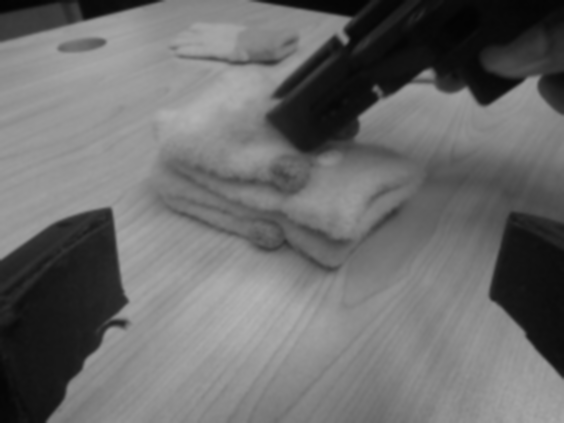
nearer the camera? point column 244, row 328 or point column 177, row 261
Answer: Point column 244, row 328
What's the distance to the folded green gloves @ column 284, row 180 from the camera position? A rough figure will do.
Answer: About 15 centimeters
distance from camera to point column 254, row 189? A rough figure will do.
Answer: About 16 centimeters
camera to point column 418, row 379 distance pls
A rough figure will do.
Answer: About 13 centimeters
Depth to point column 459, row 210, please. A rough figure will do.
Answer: About 20 centimeters
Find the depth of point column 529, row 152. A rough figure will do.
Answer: About 24 centimeters
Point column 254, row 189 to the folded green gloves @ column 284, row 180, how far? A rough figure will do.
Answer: About 2 centimeters
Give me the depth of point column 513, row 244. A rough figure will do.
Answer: About 8 centimeters
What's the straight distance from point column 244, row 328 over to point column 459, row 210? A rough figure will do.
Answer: About 12 centimeters
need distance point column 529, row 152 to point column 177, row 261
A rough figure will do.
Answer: About 22 centimeters
